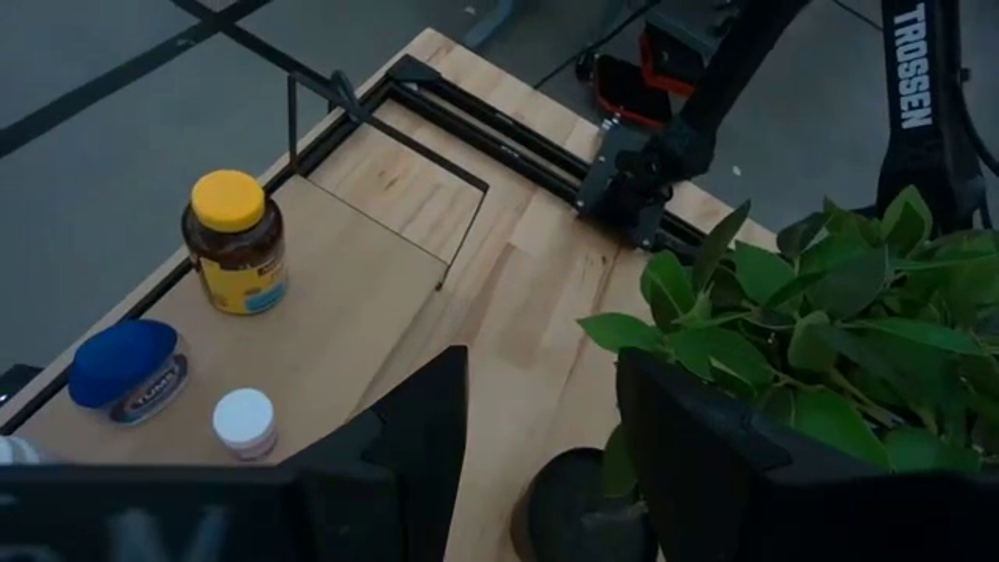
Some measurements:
Q1. Suppose the image is rotated so its left edge becomes the top edge. Would the blue cap at pixel x=127, y=352 be above or below the plant?
A1. above

Q2. Would it be false to say the blue cap at pixel x=127, y=352 is to the left of the plant from the camera's view?
A2. no

Q3. If an ultrasonic sensor beside the lens pinged both, which echo would return last: the plant or the blue cap at pixel x=127, y=352?
A3. the blue cap

Q4. Would `dist(the plant) > dist(the blue cap at pixel x=127, y=352)` evaluate to true, with dist measured from the camera?
A4. no

